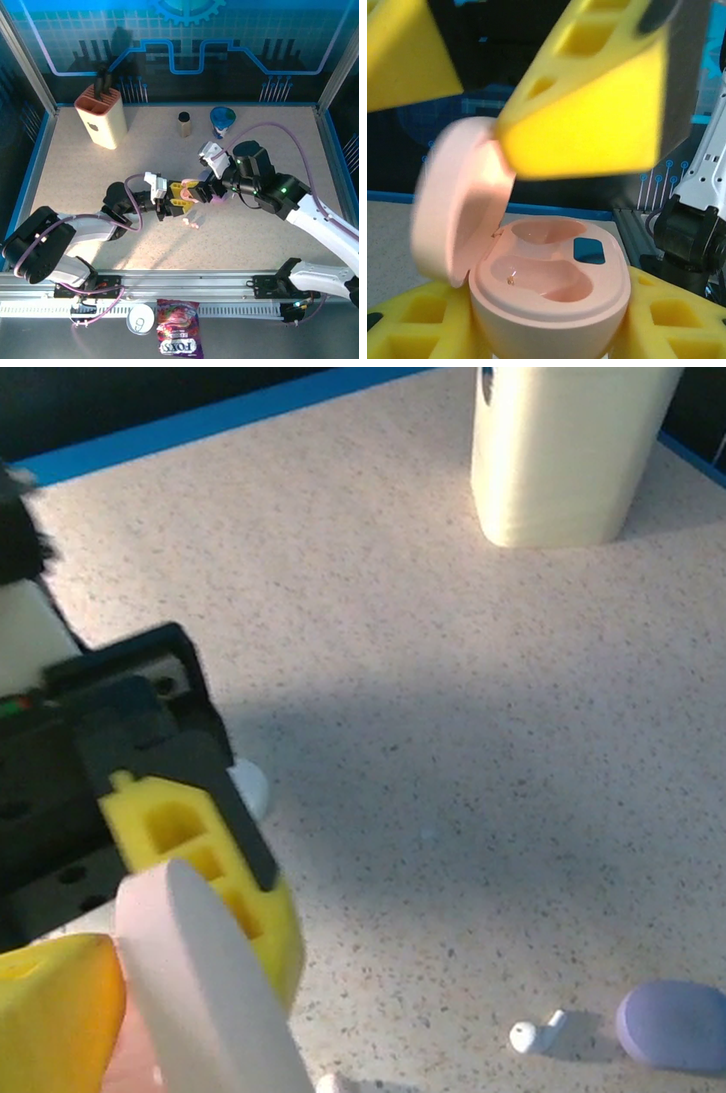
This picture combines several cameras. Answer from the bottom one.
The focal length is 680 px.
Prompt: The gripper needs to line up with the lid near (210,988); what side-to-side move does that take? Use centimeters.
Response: Left: 2.8 centimeters

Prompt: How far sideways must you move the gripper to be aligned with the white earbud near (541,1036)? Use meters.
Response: Right: 0.060 meters

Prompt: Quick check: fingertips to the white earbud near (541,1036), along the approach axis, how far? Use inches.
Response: 6.5 inches

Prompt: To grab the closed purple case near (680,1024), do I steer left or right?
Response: Right

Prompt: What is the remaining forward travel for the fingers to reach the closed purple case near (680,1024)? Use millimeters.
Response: 159 millimeters

